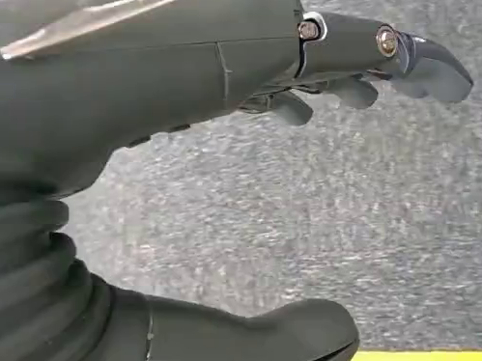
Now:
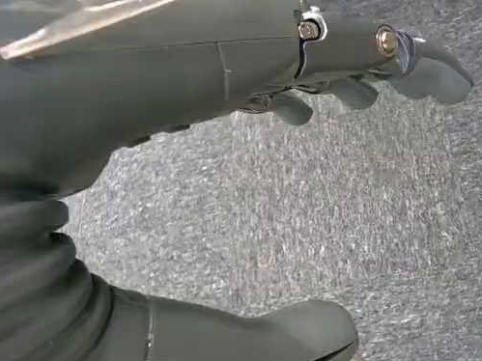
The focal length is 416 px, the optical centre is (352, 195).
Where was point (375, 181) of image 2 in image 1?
[435, 137]
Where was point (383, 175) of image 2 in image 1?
[445, 130]
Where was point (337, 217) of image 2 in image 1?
[393, 173]
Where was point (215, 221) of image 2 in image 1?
[268, 170]
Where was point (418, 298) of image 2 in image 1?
[475, 265]
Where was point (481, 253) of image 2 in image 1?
out of view
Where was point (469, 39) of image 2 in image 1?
out of view
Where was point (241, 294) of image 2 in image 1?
[293, 245]
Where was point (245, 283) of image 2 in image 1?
[297, 234]
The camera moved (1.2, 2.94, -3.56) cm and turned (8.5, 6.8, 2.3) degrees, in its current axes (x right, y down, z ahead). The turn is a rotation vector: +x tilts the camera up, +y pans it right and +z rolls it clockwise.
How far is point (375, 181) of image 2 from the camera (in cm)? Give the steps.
In image 1: (435, 137)
Lens distortion: small
With the camera's turn undone = (435, 137) rotated by (-8.5, -6.8, -2.3) degrees = (383, 197)
Disparity in y = 197 - 181 = 16 px
Pixels from centre = 197 - 195 = 2 px
Depth = (focal length * move down - pixels from centre * move ahead) / disparity = (416 * 2.94 - 2 * (-3.56)) / 16 = (1223.04 - (-7.12)) / 16 = 1230.16 / 16 = 76.9 cm
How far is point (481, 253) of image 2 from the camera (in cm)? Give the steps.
In image 1: out of view, so can't triangulate
Estimated depth ~ 65.9 cm
